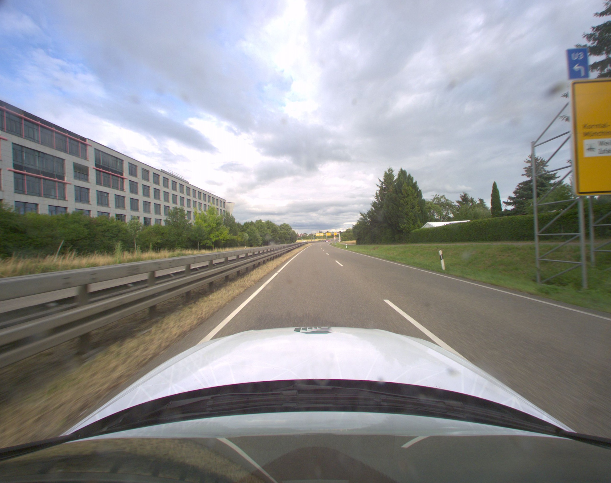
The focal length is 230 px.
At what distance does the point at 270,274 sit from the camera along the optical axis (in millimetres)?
10752

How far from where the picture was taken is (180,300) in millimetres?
5992

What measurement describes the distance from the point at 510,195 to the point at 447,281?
3429cm

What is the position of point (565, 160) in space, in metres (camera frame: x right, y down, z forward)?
(7.41, -2.26, 6.63)

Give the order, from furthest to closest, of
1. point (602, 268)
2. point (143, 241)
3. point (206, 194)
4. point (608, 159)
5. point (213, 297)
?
point (206, 194)
point (143, 241)
point (602, 268)
point (608, 159)
point (213, 297)

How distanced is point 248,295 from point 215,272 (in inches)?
44.9

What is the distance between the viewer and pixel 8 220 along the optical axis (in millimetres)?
19119

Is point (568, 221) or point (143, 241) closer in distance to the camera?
point (568, 221)

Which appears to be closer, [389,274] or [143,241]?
[389,274]

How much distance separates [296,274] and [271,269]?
6.36 feet

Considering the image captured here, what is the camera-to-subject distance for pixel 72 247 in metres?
24.2

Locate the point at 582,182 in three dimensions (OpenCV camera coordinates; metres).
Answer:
(7.73, -1.62, 6.48)

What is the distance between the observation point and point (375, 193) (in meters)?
49.8

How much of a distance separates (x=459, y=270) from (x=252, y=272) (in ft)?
31.9

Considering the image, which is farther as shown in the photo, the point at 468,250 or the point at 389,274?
the point at 468,250

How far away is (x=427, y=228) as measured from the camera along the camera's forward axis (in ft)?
102

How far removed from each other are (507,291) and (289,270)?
8867 mm

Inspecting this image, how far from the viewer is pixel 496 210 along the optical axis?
32650mm

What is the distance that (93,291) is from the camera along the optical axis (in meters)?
3.73

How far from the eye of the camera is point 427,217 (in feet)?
123

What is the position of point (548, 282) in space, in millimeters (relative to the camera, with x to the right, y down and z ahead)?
(8141, 1434, 7809)

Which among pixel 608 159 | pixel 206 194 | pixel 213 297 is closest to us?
pixel 213 297

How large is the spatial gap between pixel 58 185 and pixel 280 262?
3766 cm
